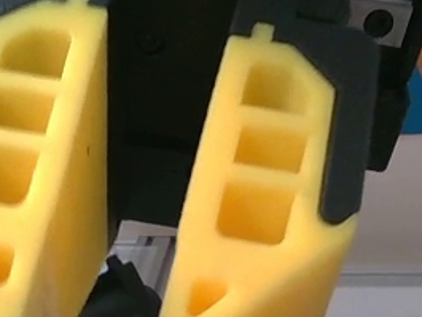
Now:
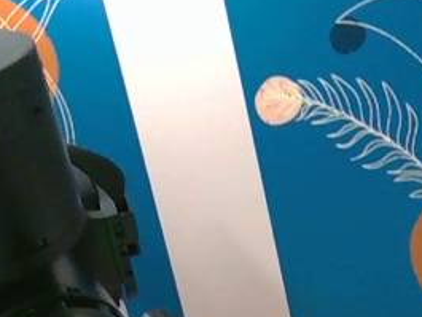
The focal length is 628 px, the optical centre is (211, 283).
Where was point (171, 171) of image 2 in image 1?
out of view
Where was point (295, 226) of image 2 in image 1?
out of view
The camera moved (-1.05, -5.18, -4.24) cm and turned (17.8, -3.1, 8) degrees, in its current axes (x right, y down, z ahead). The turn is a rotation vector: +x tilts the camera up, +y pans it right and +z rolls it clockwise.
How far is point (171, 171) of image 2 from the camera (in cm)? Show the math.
Same point in image 1: out of view, so can't triangulate
Depth: about 69.9 cm
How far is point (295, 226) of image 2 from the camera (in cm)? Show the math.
Same point in image 1: out of view, so can't triangulate
Depth: about 70.0 cm
